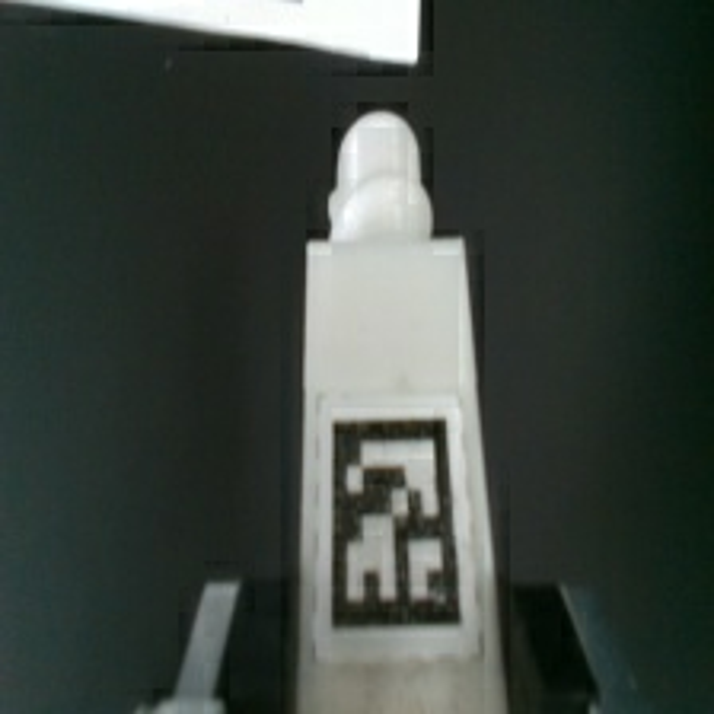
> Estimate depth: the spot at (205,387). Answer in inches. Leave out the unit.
7.8
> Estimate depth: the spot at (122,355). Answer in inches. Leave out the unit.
7.8
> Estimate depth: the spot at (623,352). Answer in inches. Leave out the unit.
8.3
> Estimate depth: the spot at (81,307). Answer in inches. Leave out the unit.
7.8
